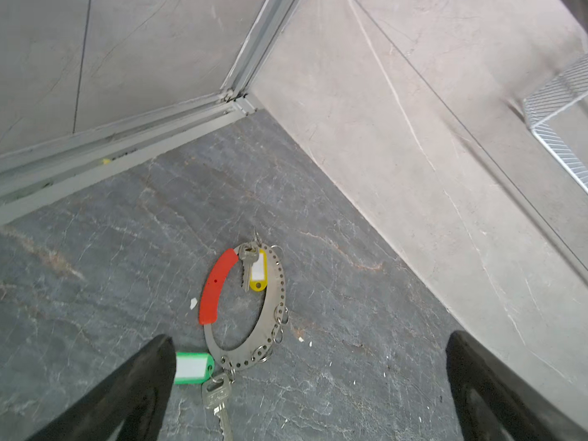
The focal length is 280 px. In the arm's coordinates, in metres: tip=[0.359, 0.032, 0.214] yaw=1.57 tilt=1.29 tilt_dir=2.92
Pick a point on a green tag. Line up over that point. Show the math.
Green tag: at (194, 363)
Where the gripper would land: (147, 422)
Gap right in the picture ≈ 0.023 m
Gap up in the picture ≈ 0.040 m
Picture right, in the arm's axes = (cos(yaw), sin(yaw)) = (cos(1.57), sin(1.57)) = (0.001, 1.000)
Picture up, in the arm's axes = (-sin(yaw), cos(yaw)) = (-1.000, 0.001)
Move = gap right · picture right + gap up · picture up = 0.023 · (0.001, 1.000) + 0.040 · (-1.000, 0.001) = (-0.040, 0.023) m
Target = tip + move = (0.359, 0.032) + (-0.040, 0.023) = (0.319, 0.055) m
Distance to move = √((-0.040)² + 0.023²) = 0.046 m
Lined up before the move (within 0.02 m)? 0.046 ≥ 0.02, so no
